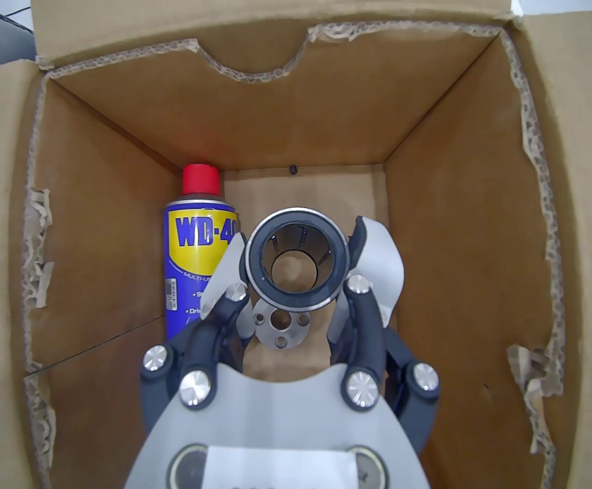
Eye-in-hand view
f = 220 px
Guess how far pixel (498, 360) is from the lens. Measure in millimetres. 99 mm from the camera.
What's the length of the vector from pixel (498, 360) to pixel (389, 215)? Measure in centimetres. About 15 cm, straight-line.
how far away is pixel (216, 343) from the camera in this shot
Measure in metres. 0.07 m or so.
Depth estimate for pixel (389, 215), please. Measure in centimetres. About 22 cm from the camera.
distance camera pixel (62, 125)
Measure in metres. 0.11 m or so.
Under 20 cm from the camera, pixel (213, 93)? yes
